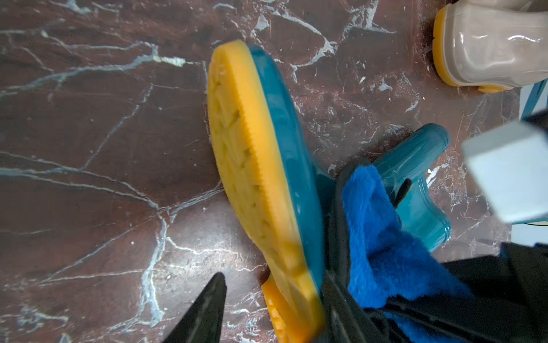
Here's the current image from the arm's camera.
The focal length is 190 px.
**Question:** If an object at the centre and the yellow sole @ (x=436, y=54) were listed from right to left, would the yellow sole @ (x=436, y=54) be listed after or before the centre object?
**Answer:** Before

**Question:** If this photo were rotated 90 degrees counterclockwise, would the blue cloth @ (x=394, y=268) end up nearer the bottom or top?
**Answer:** Top

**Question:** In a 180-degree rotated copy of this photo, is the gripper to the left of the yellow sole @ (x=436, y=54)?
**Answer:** No

